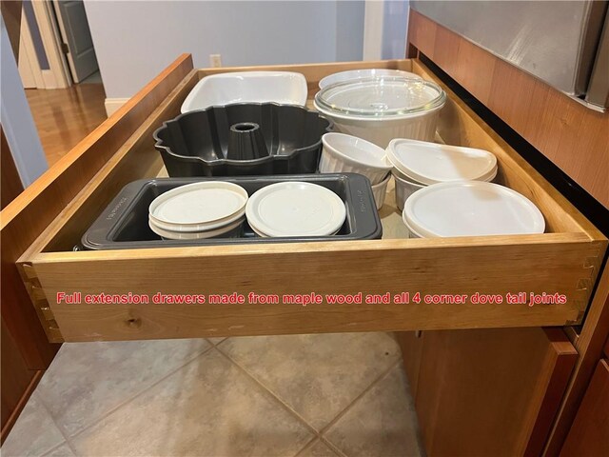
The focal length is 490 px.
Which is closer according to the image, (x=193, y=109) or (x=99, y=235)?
(x=99, y=235)

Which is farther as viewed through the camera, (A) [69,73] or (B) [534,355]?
(A) [69,73]

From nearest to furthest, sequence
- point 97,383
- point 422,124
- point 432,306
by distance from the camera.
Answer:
point 432,306 → point 422,124 → point 97,383

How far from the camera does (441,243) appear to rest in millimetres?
491

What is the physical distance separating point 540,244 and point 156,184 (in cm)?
49

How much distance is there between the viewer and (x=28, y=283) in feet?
1.64

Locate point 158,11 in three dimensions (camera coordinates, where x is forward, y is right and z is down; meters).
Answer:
(2.32, -0.70, -1.03)

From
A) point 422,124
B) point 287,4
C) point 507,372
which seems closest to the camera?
point 507,372

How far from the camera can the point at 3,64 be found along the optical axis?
1.36 m

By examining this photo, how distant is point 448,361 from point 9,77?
139 cm

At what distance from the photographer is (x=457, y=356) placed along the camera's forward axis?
84cm

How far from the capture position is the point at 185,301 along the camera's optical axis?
516 millimetres

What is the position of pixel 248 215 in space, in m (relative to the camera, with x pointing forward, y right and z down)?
(0.60, -0.07, -0.02)

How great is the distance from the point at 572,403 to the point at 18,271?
62cm

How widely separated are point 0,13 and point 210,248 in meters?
1.24

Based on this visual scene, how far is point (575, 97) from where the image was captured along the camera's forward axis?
1.55ft

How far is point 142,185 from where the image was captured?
668 millimetres

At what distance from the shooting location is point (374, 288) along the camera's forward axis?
514mm

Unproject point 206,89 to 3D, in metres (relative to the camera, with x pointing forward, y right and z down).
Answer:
(1.07, -0.21, -0.31)

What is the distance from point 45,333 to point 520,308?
521mm

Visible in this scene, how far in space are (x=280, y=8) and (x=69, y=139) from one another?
1302 millimetres

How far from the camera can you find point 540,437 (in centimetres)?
60

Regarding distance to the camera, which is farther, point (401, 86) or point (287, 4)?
point (287, 4)
